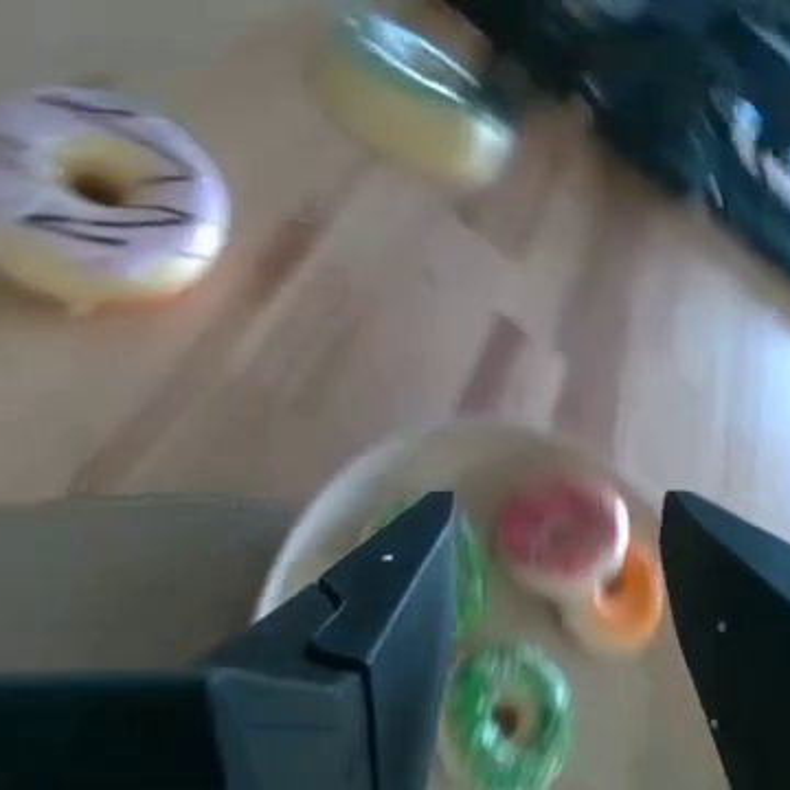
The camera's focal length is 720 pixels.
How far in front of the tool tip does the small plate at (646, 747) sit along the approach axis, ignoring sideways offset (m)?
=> 0.107 m
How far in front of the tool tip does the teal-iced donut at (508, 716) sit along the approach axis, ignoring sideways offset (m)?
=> 0.081 m
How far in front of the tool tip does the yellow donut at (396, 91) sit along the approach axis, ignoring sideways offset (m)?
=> 0.153 m
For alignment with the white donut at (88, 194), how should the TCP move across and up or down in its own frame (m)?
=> 0.151 m left / 0.036 m up
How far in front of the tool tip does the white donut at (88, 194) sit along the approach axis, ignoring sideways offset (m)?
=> 0.156 m
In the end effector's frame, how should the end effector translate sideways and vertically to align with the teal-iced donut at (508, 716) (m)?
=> 0.007 m left / 0.119 m down
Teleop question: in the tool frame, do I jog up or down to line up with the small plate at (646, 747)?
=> down
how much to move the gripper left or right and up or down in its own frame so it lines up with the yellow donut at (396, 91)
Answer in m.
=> 0.043 m left / 0.068 m up
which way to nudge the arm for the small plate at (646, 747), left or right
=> right
